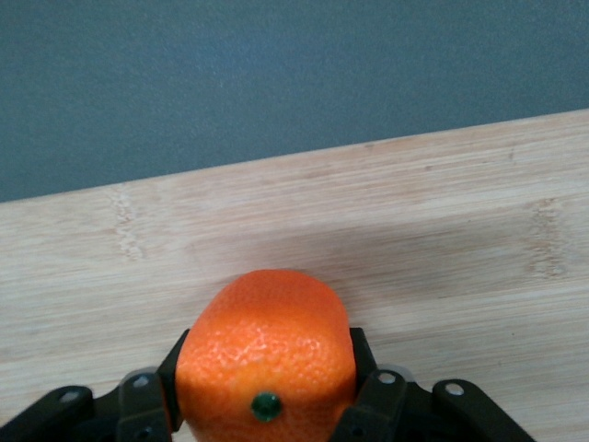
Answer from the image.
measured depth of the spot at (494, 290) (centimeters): 16.0
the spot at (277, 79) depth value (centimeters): 16.0
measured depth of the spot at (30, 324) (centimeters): 16.6
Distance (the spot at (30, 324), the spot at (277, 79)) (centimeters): 16.2
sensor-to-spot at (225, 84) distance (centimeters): 16.1
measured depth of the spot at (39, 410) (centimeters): 9.8
